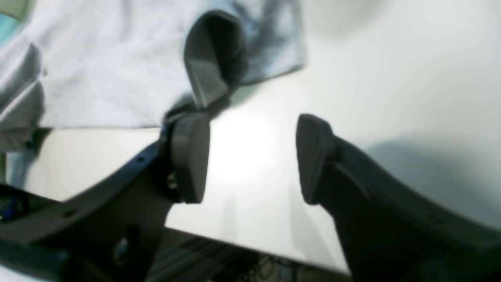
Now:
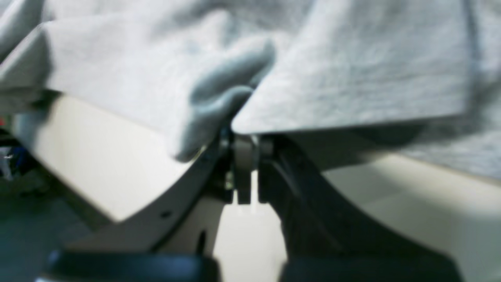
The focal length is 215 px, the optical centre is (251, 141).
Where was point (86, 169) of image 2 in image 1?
[60, 176]
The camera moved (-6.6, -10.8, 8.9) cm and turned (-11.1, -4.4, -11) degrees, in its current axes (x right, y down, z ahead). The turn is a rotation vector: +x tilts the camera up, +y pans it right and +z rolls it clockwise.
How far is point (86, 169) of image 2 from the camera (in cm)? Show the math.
Match in image 1: (60, 176)
Lens distortion: small
With the camera's turn undone = (60, 176) rotated by (11.1, 4.4, 11) degrees = (88, 100)
Disparity in y = 100 - 169 = -69 px
Pixels from centre = 100 - 141 = -41 px
Depth = (focal length × move down - pixels from centre × move ahead) / disparity = (215 × (-10.8) - (-41) × 8.9) / (-69) = (-2322 - (-364.9)) / (-69) = -1957.1 / (-69) = 28.4 cm
